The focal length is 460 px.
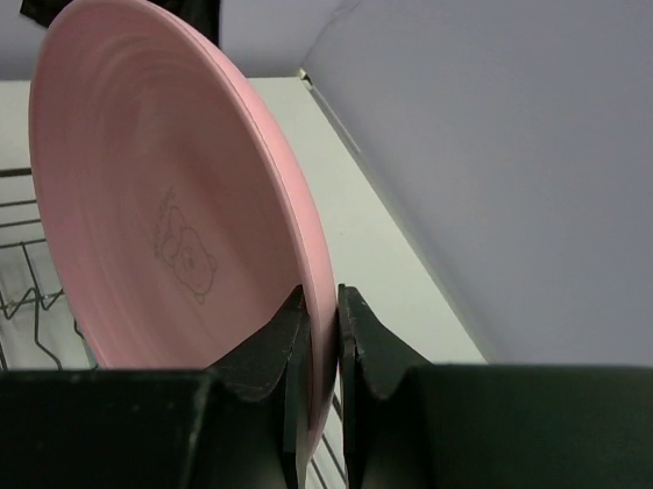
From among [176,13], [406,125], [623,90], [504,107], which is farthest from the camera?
[406,125]

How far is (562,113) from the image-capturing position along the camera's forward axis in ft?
1.96

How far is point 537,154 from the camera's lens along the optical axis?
0.64 meters

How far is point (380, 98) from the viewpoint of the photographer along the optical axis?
80.4 cm

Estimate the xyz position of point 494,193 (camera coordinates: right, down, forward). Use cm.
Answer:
(25.5, -7.7, 69.7)

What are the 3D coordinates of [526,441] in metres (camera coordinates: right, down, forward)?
(0.013, 0.013, 0.031)

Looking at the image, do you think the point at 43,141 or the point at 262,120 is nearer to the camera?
the point at 262,120

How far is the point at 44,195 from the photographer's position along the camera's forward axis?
224mm

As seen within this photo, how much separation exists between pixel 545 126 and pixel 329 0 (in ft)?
1.42

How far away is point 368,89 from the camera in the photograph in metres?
0.82

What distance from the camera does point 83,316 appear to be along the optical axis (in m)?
0.23

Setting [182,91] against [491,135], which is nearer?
[182,91]

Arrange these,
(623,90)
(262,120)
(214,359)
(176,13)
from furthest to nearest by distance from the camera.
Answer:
(623,90) → (176,13) → (214,359) → (262,120)

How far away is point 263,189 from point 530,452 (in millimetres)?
136

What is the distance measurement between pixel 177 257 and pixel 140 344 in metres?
0.06

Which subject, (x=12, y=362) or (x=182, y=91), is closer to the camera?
(x=182, y=91)

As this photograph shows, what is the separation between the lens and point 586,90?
1.866 feet

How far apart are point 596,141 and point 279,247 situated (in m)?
0.56

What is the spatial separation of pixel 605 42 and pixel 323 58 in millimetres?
495

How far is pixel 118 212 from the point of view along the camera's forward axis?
0.732ft

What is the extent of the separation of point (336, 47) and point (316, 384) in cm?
83.0

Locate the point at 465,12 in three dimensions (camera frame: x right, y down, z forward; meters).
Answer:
(0.202, -0.338, 0.654)

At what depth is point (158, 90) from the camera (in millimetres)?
176
